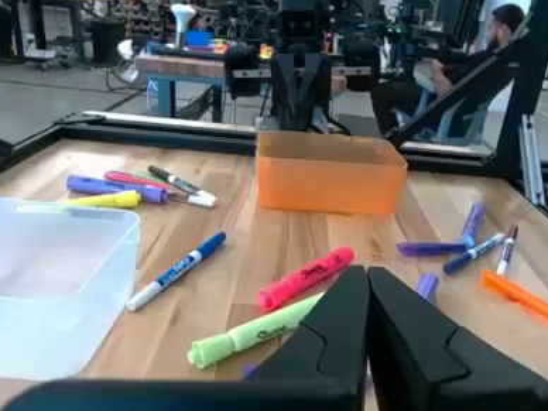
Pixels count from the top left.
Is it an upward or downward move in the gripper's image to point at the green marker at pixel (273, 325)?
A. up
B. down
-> B. down
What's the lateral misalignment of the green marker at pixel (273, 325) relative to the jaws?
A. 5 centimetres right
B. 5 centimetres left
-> B. 5 centimetres left
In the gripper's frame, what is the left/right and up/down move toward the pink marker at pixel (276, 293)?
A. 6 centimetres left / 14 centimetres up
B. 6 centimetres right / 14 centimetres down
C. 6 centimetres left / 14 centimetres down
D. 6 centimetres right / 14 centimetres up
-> C. 6 centimetres left / 14 centimetres down
